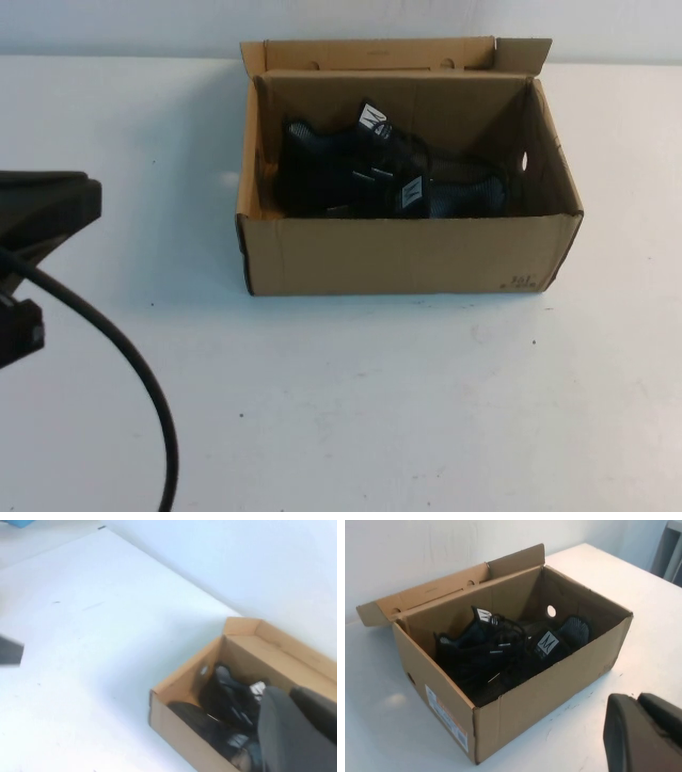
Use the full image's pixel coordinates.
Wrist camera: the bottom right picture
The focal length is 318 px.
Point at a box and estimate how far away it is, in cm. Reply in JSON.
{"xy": [545, 692], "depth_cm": 45.8}
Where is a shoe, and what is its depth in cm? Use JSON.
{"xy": [555, 638], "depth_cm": 47.6}
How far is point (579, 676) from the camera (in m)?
0.511
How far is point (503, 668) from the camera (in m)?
0.525
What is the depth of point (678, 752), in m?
0.072
